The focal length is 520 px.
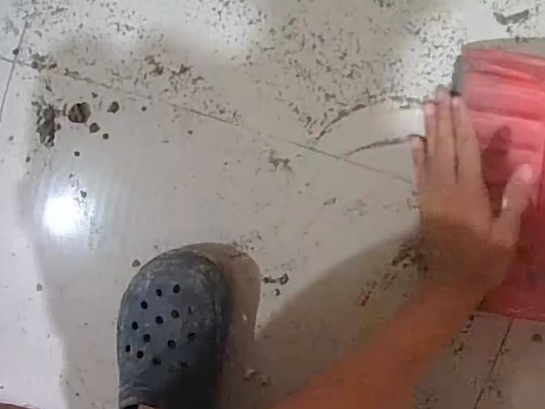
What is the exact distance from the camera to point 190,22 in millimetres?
488

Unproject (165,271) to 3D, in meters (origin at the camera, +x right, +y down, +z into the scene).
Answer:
(-0.099, 0.057, 0.464)

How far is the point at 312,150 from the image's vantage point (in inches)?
18.80

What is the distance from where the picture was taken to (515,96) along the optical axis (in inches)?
17.01

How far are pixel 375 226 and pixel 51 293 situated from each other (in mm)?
364

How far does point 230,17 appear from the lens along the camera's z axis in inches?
18.93

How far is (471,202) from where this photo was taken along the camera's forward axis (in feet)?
1.306

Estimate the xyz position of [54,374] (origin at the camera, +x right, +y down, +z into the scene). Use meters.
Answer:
(-0.269, 0.185, 0.557)

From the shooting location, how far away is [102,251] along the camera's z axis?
1.725 ft

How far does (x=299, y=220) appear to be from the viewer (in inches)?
19.13

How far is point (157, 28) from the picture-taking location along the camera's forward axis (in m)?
0.495

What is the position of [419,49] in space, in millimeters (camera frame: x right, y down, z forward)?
(128, -145, 451)

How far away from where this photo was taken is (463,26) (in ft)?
1.449
